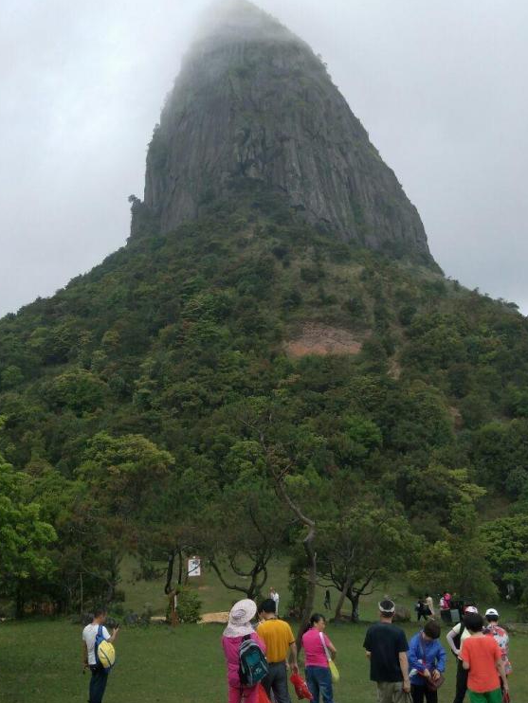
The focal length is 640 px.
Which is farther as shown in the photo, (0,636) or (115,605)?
(115,605)

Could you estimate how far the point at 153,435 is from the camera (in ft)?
177

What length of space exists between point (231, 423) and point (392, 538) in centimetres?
2474

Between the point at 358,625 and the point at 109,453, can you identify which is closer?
the point at 358,625

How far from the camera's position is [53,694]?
444 inches

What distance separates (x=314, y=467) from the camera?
4779 centimetres

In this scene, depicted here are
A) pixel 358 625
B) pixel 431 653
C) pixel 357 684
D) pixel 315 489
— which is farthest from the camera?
pixel 315 489

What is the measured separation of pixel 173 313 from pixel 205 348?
11730 mm

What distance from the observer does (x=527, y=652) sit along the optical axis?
19.6 meters

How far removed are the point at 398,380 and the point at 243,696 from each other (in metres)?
58.7

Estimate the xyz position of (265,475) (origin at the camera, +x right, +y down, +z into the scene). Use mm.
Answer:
(134, 8873, 45894)

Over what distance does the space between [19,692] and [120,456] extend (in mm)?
35110

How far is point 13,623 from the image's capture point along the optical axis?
24284mm

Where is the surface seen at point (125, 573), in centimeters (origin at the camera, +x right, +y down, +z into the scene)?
(-793, 1276, 3672)

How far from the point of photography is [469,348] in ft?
239

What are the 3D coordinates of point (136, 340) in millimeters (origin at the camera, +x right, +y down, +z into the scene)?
(-14954, -1234, 75201)

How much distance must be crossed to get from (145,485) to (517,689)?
3088 centimetres

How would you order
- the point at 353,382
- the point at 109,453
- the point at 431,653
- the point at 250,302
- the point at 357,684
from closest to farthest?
the point at 431,653 → the point at 357,684 → the point at 109,453 → the point at 353,382 → the point at 250,302

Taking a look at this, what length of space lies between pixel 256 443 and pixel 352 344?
29796 mm

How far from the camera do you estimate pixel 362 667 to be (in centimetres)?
1558

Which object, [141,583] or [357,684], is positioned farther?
[141,583]

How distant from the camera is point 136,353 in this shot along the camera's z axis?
242ft

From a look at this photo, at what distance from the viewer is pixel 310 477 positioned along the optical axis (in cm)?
4258
